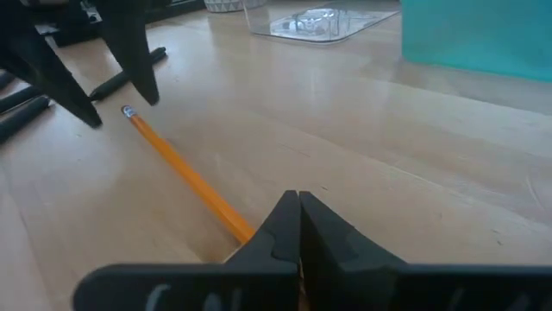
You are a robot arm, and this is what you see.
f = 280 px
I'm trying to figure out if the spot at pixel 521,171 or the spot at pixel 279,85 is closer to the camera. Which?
spot at pixel 521,171
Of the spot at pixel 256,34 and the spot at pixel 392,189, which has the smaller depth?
spot at pixel 392,189
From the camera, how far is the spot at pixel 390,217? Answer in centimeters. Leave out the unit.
12.6
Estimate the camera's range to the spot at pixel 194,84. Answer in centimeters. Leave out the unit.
29.0
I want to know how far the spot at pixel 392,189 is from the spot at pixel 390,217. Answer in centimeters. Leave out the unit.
1.8
